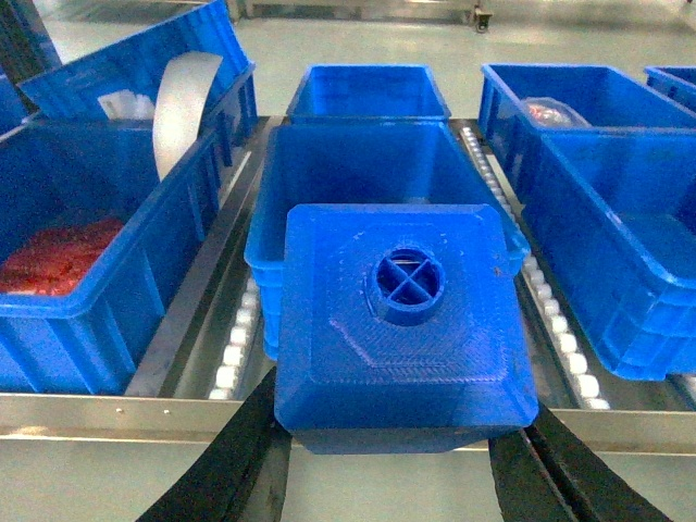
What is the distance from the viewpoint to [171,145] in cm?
76.5

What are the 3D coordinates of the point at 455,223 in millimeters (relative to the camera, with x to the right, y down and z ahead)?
(19, -9, 83)

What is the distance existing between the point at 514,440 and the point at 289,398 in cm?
3.9

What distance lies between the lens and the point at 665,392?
0.571 metres

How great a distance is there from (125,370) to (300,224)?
0.533m

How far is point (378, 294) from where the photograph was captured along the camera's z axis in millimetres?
72

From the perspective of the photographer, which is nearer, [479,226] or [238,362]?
[479,226]

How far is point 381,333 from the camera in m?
0.072

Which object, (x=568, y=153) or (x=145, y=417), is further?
(x=568, y=153)

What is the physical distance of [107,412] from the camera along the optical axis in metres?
0.520

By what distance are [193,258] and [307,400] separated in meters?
0.712

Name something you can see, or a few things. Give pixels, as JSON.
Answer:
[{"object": "empty container", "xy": [370, 162]}]

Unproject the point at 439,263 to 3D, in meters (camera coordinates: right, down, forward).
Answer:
(0.015, -0.001, 0.077)

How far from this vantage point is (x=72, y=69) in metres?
0.774

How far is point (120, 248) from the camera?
0.487 meters

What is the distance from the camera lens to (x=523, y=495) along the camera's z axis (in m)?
0.074

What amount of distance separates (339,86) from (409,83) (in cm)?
18.2

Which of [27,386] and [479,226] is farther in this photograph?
[27,386]
